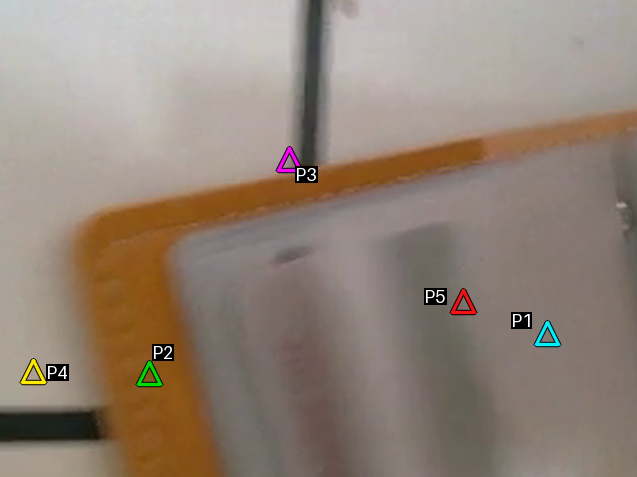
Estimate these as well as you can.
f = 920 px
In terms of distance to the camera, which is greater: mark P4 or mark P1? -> mark P1
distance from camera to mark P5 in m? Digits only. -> 0.129
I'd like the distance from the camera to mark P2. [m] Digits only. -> 0.106
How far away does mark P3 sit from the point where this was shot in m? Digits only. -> 0.119
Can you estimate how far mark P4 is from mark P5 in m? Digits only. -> 0.059
